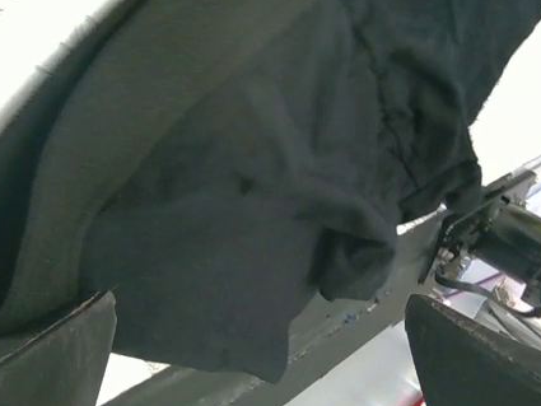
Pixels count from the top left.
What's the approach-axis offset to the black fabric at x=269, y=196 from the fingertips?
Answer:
5.6 cm
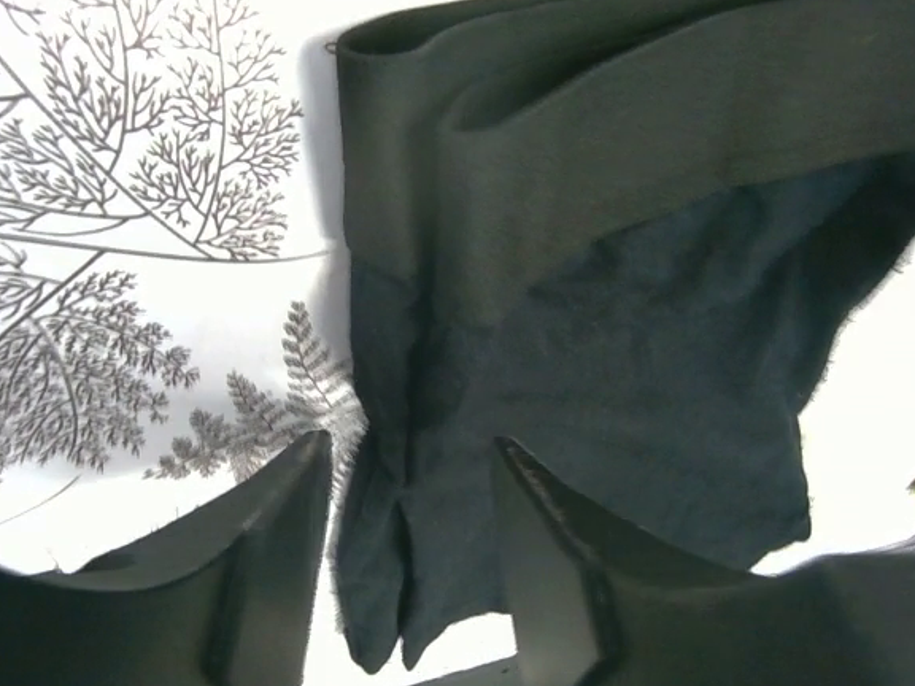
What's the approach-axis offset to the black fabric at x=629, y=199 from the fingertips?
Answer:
3.0 cm
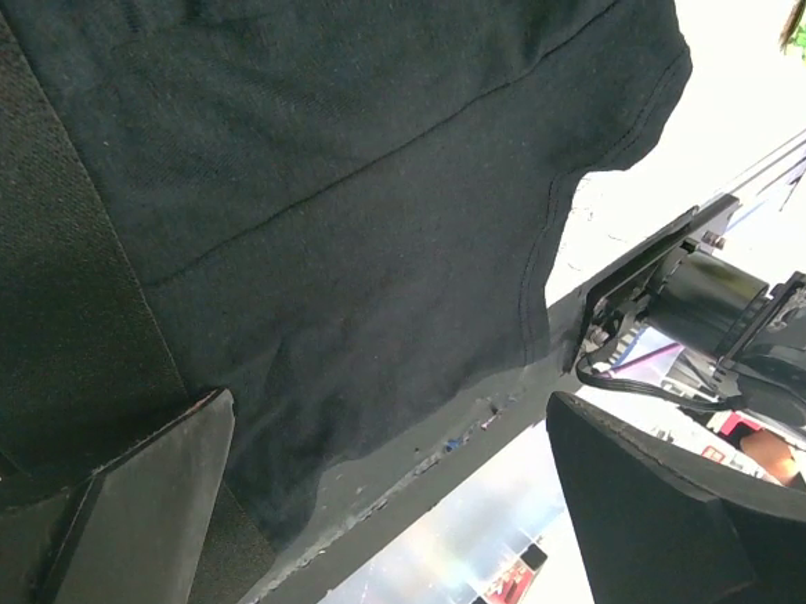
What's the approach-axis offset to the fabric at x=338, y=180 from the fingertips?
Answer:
3.1 cm
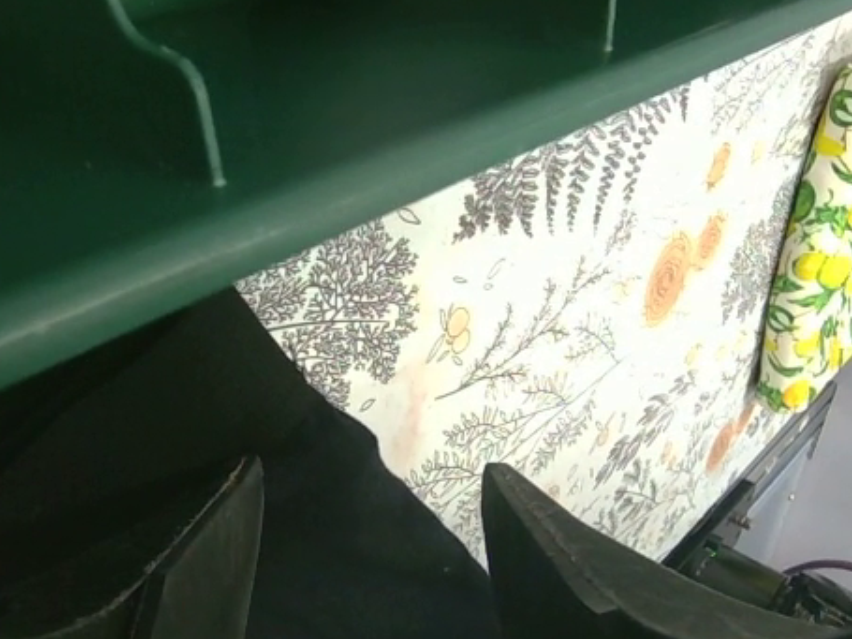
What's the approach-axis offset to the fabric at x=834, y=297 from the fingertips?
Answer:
24.8 cm
